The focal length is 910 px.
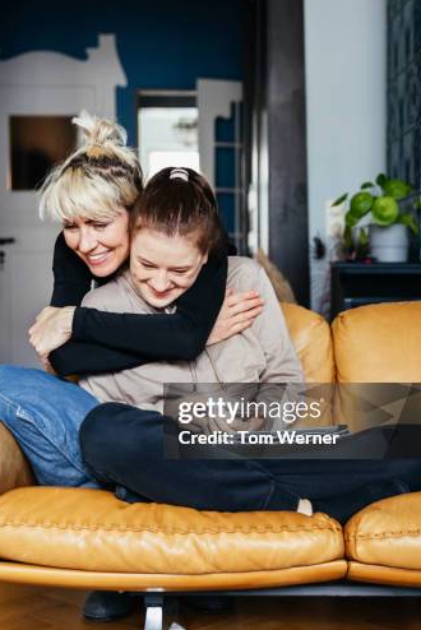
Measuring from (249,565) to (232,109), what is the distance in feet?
16.1

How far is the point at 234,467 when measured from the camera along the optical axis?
172cm

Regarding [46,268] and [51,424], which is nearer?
[51,424]

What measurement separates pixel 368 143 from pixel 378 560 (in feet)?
8.39

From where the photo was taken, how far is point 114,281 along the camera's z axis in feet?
6.89

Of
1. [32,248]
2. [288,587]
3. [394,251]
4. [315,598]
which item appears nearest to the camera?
[288,587]

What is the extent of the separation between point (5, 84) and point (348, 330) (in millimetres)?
4599

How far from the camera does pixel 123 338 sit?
1889 millimetres

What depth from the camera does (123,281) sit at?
209 centimetres

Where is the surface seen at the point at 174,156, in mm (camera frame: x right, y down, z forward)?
(-247, -1079, 6173)

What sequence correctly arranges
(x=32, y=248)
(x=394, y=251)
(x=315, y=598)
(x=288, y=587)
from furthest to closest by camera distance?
1. (x=32, y=248)
2. (x=394, y=251)
3. (x=315, y=598)
4. (x=288, y=587)

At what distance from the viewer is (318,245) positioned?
12.4 ft

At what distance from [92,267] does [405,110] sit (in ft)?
6.35

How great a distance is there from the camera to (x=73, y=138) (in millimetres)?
6257

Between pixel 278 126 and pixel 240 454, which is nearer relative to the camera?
pixel 240 454

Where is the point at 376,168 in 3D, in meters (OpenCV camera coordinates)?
(0.71, -0.62, 3.86)

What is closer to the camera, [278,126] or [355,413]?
[355,413]

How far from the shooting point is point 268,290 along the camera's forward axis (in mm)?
2099

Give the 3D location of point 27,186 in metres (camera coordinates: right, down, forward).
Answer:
(-1.26, -0.88, 6.25)

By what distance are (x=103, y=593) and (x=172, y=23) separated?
512cm

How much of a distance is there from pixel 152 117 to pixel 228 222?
946 millimetres

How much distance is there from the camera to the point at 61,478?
187 cm

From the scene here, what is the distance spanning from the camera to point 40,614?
2.07 metres
